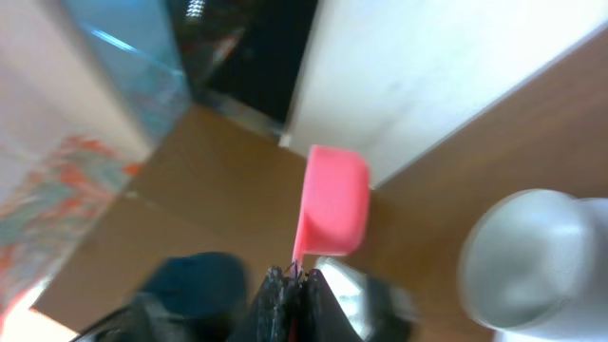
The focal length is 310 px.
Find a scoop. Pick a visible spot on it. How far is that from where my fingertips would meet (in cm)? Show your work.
Where the fingertips would meet: at (300, 283), depth ≈ 9.5 cm
Scoop: at (334, 205), depth ≈ 10.9 cm
Ahead = object depth - fingertip depth = 10.9 - 9.5 = 1.4 cm
Right of the fingertips ≈ 1.2 cm
Down from the fingertips ≈ -2.2 cm
Distance = √(ahead² + right² + down²) = √(1.4² + 1.2² + (-2.2)²) = 2.9 cm
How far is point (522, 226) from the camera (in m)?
0.288
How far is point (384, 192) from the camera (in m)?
0.997
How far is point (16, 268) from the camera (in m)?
2.095
